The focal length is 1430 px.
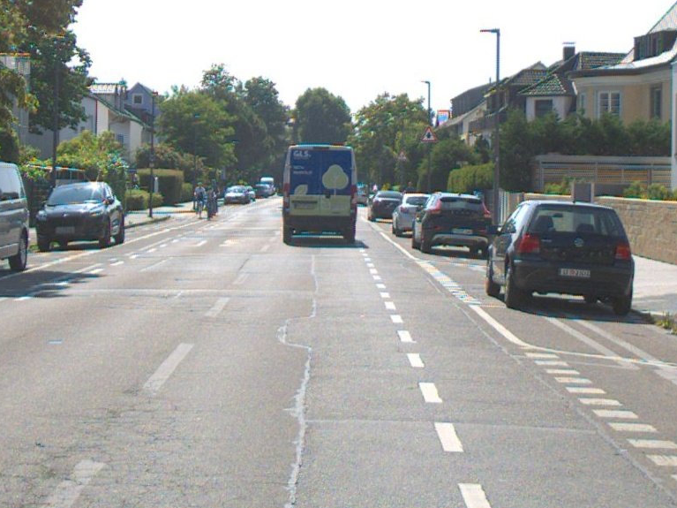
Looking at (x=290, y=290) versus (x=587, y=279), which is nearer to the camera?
(x=587, y=279)

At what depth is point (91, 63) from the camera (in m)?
78.7

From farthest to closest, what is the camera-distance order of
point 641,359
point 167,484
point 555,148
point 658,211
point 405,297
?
point 555,148, point 658,211, point 405,297, point 641,359, point 167,484

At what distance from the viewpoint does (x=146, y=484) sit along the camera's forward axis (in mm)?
7413

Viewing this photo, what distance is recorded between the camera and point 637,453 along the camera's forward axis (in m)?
8.63

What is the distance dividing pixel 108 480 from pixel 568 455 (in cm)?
273

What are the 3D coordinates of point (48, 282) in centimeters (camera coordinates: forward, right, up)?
(2246, -458, -43)

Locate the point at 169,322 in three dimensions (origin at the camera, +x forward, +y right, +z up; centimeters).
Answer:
(1551, -184, -72)

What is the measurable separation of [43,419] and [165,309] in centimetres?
803

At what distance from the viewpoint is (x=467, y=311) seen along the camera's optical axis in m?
18.3

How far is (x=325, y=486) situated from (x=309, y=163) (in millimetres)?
31162

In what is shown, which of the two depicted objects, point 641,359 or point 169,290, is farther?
point 169,290

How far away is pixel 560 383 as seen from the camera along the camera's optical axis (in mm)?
11675

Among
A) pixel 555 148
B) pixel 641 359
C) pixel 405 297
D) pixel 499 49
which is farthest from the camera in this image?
pixel 555 148

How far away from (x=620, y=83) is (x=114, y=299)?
5559 cm

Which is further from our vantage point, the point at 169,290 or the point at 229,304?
the point at 169,290

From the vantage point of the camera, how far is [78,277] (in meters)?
23.6

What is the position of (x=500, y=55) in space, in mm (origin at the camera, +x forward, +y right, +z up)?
(40858, 4625, 5439)

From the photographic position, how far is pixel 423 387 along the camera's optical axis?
1111 centimetres

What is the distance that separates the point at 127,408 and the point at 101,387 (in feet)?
2.91

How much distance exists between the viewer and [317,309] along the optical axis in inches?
698

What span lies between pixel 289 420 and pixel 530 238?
10265mm

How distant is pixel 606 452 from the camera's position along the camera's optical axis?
857 centimetres
